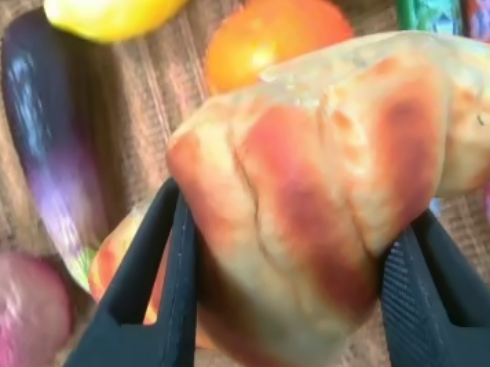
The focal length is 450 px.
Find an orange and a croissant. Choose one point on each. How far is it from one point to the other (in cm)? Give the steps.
Orange: pixel (274, 36), depth ≈ 18.6 cm
Croissant: pixel (355, 188), depth ≈ 8.7 cm
Offset in the image plane ≈ 6.8 cm
Depth offset = 18.6 − 8.7 = 9.9 cm
Distance = √(offset in the image plane² + depth offset²) = √(6.8² + 9.9²) = 12.0 cm
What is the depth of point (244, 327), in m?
0.108
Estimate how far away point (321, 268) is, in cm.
9.5
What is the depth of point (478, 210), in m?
0.237
